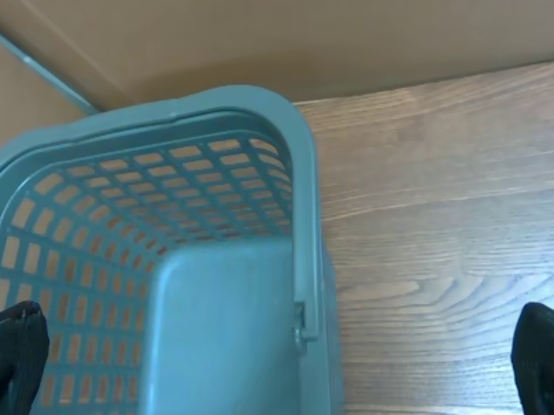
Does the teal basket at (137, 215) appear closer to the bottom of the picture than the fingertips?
No

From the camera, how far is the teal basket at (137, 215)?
~49.1 cm

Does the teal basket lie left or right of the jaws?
Left

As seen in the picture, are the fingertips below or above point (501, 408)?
Above

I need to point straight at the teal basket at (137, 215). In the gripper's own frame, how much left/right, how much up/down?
Left by 14.7 cm, down by 19.0 cm

